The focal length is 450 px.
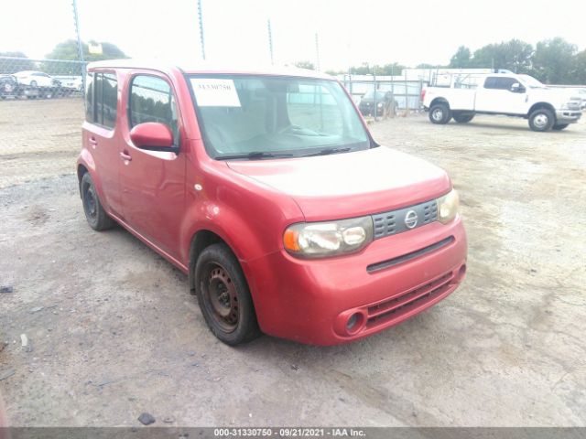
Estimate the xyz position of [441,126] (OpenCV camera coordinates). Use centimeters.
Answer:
(589, -368, 1800)

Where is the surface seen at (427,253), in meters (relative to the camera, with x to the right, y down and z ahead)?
(0.82, 0.21, 2.79)

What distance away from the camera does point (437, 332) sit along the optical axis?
3.22m

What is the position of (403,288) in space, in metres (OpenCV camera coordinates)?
(0.64, 0.40, 2.64)

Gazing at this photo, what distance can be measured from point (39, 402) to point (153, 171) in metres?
1.73

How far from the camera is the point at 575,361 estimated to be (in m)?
2.90

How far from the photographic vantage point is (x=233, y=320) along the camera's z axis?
2943mm

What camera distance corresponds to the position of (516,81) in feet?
54.7

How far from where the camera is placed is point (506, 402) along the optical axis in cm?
253

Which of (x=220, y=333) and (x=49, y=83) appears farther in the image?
(x=49, y=83)

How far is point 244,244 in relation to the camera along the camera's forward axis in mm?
2607

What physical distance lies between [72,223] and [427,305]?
437 cm

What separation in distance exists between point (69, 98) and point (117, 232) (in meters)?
8.11

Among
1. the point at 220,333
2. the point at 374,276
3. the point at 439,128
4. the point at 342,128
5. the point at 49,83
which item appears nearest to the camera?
the point at 374,276

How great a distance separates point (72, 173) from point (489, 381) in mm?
7635

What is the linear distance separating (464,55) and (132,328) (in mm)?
77304

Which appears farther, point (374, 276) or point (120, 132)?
point (120, 132)

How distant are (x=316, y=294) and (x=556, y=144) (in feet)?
43.9

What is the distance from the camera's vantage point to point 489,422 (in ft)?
7.87

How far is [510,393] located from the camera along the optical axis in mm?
2604

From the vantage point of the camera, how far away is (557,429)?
7.72 ft

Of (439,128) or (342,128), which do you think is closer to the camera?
(342,128)

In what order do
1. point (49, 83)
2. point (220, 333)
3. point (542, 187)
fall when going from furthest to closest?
point (49, 83) > point (542, 187) > point (220, 333)
